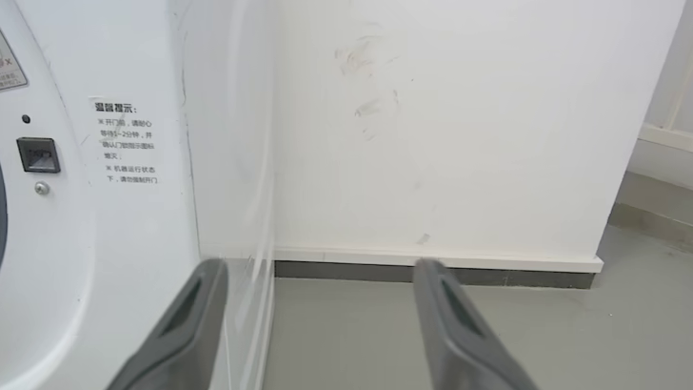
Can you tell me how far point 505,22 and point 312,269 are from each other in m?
0.587

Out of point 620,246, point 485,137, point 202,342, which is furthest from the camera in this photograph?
point 620,246

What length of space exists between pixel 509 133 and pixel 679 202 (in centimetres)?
79.1

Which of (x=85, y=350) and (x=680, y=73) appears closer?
(x=85, y=350)

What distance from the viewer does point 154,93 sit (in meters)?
0.253

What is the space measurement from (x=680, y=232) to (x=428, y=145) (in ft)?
2.609

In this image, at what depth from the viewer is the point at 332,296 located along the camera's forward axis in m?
0.965

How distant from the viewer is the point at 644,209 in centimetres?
131.4

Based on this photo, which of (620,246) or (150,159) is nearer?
(150,159)

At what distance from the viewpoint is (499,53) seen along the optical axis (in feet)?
2.782

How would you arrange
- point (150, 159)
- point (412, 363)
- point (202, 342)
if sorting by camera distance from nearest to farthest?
point (202, 342)
point (150, 159)
point (412, 363)

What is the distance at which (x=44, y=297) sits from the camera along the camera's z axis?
12.94 inches

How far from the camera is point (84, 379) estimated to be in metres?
0.335

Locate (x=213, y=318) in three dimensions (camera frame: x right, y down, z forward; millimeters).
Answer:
(-27, 25, 94)

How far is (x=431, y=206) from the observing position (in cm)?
95.4

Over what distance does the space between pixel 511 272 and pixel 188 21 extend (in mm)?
899

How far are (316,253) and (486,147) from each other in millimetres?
394

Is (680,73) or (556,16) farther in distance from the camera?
(680,73)

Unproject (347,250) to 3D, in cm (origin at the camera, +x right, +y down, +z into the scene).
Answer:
(0.3, 11.6, 99.1)

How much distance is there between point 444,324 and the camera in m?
0.091

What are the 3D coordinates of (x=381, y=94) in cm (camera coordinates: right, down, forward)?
(6.1, -17.8, 87.3)

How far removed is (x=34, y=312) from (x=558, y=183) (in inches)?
34.95

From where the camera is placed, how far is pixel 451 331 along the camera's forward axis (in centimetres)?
8.8
